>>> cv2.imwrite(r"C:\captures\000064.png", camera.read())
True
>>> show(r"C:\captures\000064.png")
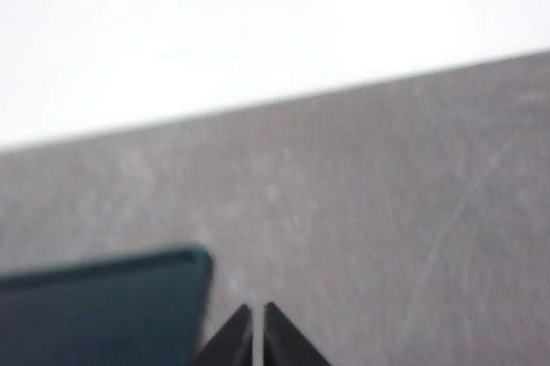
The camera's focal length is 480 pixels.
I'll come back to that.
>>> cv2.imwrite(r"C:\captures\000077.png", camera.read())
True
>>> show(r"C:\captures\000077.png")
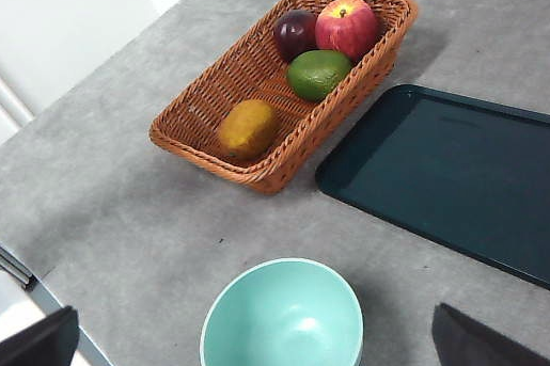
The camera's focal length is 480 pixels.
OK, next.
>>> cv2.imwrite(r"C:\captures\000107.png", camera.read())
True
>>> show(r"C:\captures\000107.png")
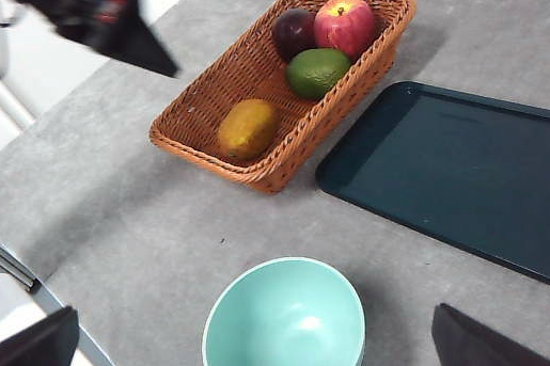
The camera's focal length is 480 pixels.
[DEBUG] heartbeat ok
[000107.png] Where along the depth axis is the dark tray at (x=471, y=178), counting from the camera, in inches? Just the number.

16.6

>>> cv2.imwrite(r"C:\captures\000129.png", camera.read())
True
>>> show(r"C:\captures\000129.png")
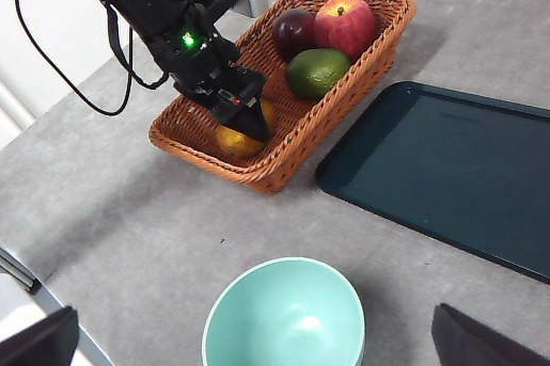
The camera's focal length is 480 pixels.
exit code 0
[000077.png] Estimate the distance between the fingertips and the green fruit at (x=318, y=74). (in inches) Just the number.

16.9

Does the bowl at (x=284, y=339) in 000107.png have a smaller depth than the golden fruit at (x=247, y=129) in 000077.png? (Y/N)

Y.

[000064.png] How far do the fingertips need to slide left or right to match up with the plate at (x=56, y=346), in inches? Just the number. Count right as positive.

-5.7

